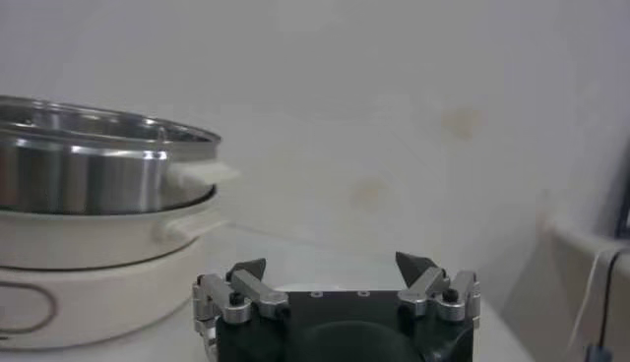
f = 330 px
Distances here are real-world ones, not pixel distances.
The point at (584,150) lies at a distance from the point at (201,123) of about 792 mm.
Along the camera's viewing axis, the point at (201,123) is 690 mm out.
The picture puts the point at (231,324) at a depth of 141 mm.
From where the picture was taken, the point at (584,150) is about 650 mm away.
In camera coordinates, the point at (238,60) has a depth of 671 mm.
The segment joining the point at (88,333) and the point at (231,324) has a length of 272 mm.
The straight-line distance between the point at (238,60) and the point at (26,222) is 498 mm.
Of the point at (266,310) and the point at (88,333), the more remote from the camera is the point at (88,333).
